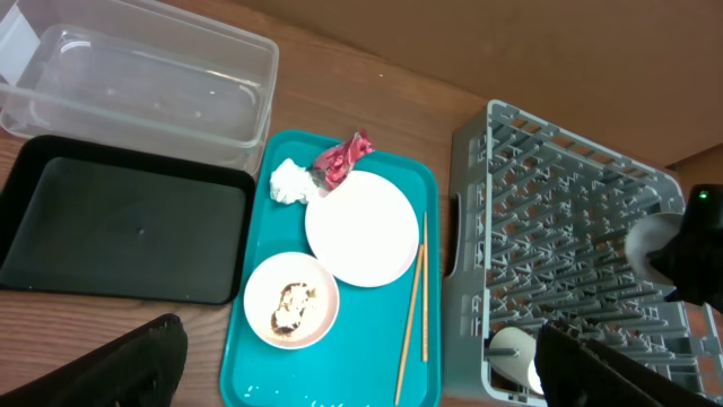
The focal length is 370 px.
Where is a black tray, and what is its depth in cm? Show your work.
Position in the image: (124, 219)
Opposite edges: (120, 296), (130, 150)
Span in pixels = sqrt((130 - 120)^2 + (296 - 150)^2) = 146 px
Real span: about 18.5 cm
Distance from the camera = focal length * real span / span in pixels = 370 * 18.5 / 146 = 46.9 cm
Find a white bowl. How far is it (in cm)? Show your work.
Position in the image: (289, 267)
Opposite edges: (291, 252), (291, 348)
Span in pixels = 348 - 252 = 96 px
Real span: about 12.1 cm
Distance from the camera = focal length * real span / span in pixels = 370 * 12.1 / 96 = 46.6 cm
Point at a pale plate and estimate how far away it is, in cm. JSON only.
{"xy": [363, 226], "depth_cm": 58.6}
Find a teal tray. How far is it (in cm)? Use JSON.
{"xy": [337, 373], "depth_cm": 49.3}
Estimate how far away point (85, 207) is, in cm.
45.7
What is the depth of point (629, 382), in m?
0.064
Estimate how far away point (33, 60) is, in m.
0.479
